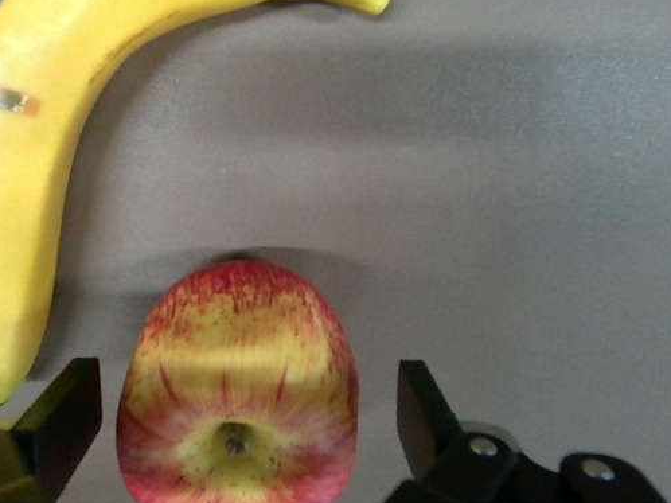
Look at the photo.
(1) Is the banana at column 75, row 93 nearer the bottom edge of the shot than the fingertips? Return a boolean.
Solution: False.
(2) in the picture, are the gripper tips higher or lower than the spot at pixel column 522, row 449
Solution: Higher.
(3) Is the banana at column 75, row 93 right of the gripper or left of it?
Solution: Left.
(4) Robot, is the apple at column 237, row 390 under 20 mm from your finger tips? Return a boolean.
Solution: False
